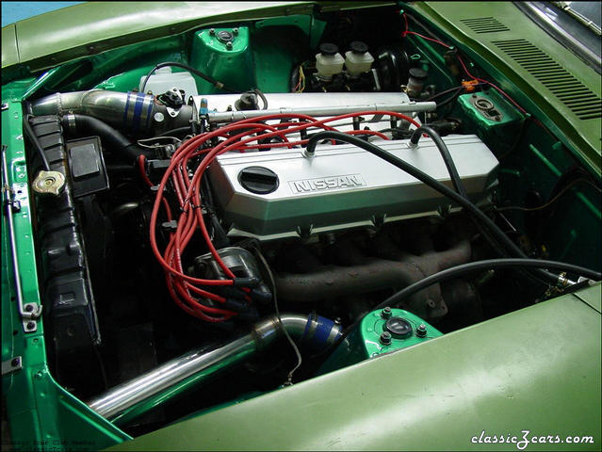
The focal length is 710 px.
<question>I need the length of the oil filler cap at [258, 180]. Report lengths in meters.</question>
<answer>About 0.07 m.</answer>
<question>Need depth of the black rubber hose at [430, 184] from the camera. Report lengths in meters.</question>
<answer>About 1.35 m.</answer>
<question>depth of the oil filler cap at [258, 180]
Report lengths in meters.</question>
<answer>About 1.32 m.</answer>
